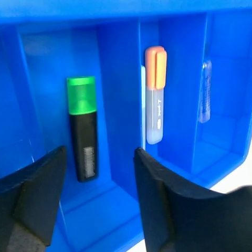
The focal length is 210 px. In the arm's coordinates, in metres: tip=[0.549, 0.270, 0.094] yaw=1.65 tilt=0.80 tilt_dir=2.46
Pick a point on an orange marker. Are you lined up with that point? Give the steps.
Orange marker: pixel (155, 95)
Going straight down, the gripper lands at: (63, 126)
Error right in the picture ~ 0.108 m
Error up in the picture ~ 0.022 m
Picture right, in the arm's axes = (cos(yaw), sin(yaw)) = (cos(1.65), sin(1.65)) = (-0.079, 0.997)
Picture up, in the arm's axes = (-sin(yaw), cos(yaw)) = (-0.997, -0.079)
Move = error right * picture right + error up * picture up = 0.108 * (-0.079, 0.997) + 0.022 * (-0.997, -0.079) = (-0.030, 0.106) m
New position = tip + move = (0.549, 0.270) + (-0.030, 0.106) = (0.519, 0.376) m
Distance to move = sqrt((-0.030)**2 + 0.106**2) = 0.110 m
Lined up (within 0.02 m)? 0.110 >= 0.02, so no
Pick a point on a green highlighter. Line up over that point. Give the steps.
Green highlighter: pixel (82, 127)
Going straight down, the gripper lands at: (63, 126)
Error right in the picture ~ 0.013 m
Error up in the picture ~ 0.001 m
Picture right, in the arm's axes = (cos(yaw), sin(yaw)) = (cos(1.65), sin(1.65)) = (-0.079, 0.997)
Picture up, in the arm's axes = (-sin(yaw), cos(yaw)) = (-0.997, -0.079)
Move = error right * picture right + error up * picture up = 0.013 * (-0.079, 0.997) + 0.001 * (-0.997, -0.079) = (-0.002, 0.013) m
New position = tip + move = (0.549, 0.270) + (-0.002, 0.013) = (0.547, 0.283) m
Distance to move = sqrt((-0.002)**2 + 0.013**2) = 0.013 m
Lined up to begin with (within 0.02 m)? 0.013 < 0.02, so yes
